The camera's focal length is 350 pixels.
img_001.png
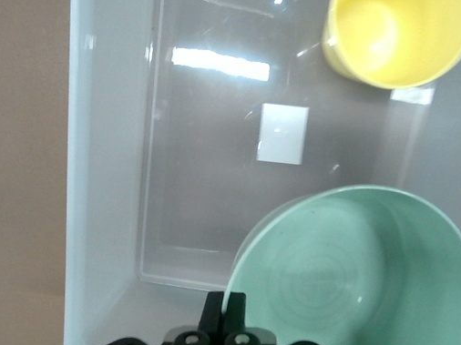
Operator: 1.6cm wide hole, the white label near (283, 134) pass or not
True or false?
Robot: False
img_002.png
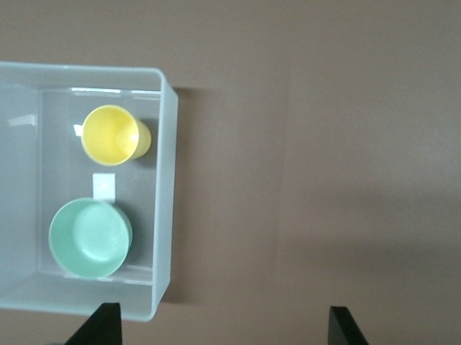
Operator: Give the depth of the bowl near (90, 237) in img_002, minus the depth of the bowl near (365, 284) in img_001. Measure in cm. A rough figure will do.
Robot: 36cm
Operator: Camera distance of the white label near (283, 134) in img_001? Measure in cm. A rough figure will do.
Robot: 28cm
